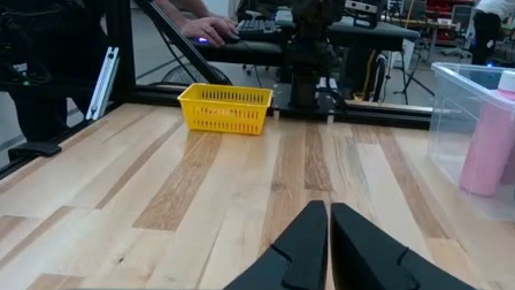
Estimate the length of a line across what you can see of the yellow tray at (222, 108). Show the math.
True size ≈ 14.1 cm
Edges: (181, 105), (266, 112)
Apparent size = √((266 − 181)² + (112 − 105)²) = 85 px
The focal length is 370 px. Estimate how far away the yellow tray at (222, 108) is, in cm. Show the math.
Distance from the camera = focal length × true size ÷ apparent size = 370 × 14.1 ÷ 85 = 61.4 cm
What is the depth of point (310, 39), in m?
0.686
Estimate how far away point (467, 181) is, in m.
0.498
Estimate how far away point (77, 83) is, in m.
0.769
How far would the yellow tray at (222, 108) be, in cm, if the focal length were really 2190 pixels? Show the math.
Distance from the camera = focal length × true size ÷ apparent size = 2190 × 14.1 ÷ 85 = 363.3 cm
